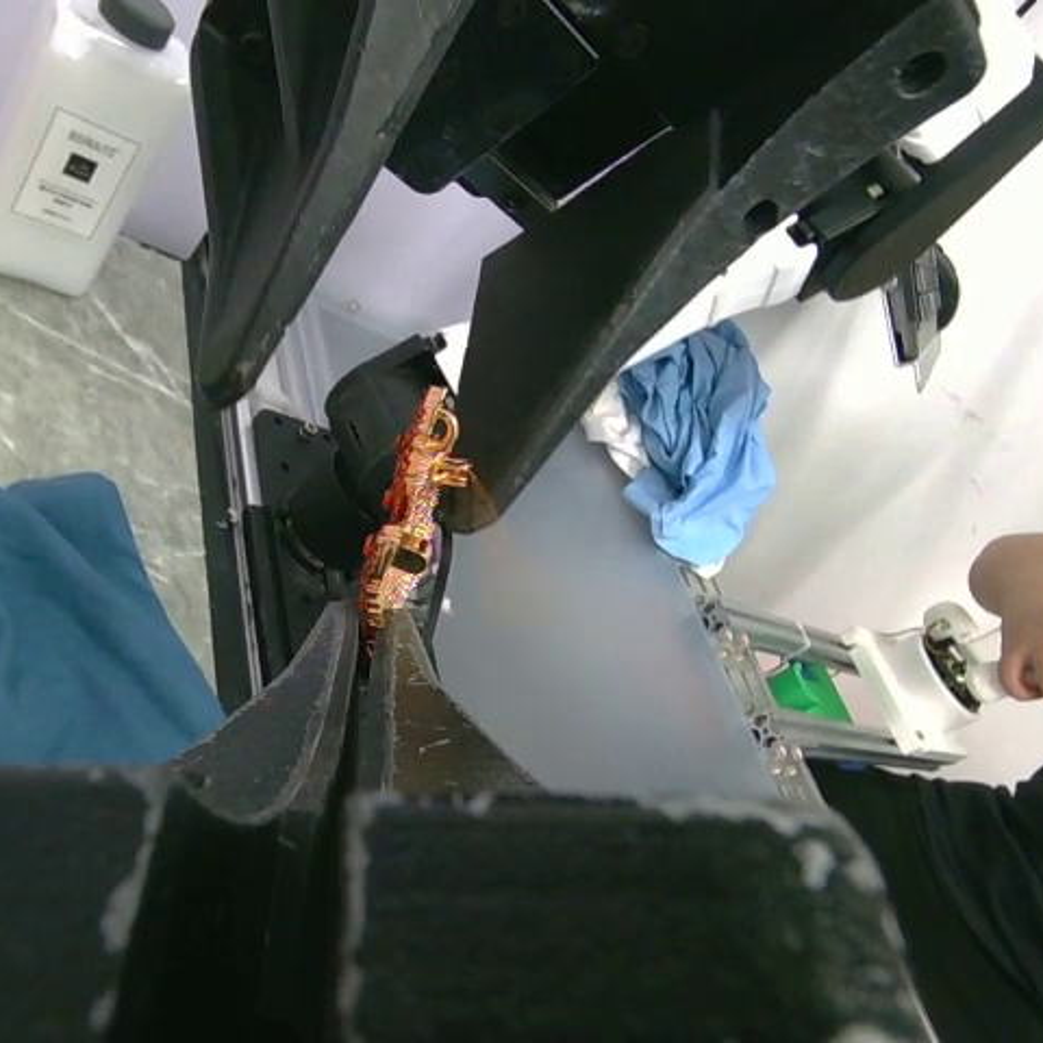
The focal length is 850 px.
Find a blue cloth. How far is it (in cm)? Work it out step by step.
Pixel: (698, 396)
Endpoints: (645, 449), (764, 440)
Apparent size = sqrt((764 - 645)**2 + (449 - 440)**2) = 119 px
Actual size ~ 11.6 cm
Depth = focal length * actual size / apparent size = 850 * 11.6 / 119 = 82.9 cm
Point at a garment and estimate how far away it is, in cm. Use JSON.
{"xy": [991, 870], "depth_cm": 89.2}
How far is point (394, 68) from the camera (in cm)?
12.0
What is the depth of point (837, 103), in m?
0.143
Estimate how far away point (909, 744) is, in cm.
90.5
